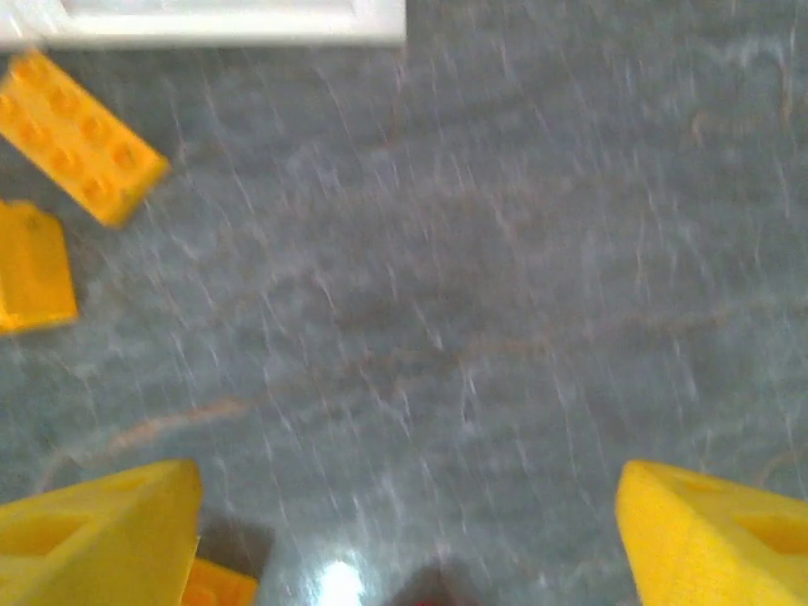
Q: Which of the yellow lego at pixel (52, 119) or the yellow brick at pixel (38, 299) survives longer if the picture is cropped downward from its top?
A: the yellow brick
Q: Which way should the gripper move sideways to back away from the yellow brick at pixel (38, 299), right or left, from the camera's view?
A: right
Q: If I nudge the yellow brick at pixel (38, 299) horizontally to increase its separation from the gripper, does it move right or left?
A: left
